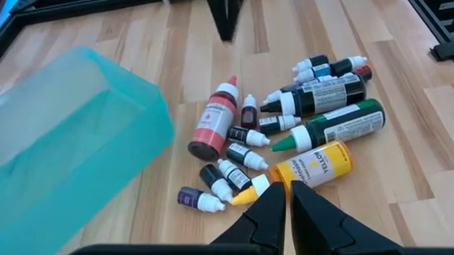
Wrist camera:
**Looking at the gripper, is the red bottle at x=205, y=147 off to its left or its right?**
left

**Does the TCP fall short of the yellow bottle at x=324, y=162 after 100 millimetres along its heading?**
yes

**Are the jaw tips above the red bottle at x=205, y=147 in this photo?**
no

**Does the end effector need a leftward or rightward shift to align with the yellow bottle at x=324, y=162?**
right

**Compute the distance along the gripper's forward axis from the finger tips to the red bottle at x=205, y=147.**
~17.3 centimetres

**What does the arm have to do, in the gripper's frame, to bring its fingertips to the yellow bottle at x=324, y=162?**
4.6 centimetres right, 4.5 centimetres down and 13.7 centimetres forward

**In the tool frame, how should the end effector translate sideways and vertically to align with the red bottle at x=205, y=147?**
7.2 centimetres left and 4.3 centimetres down

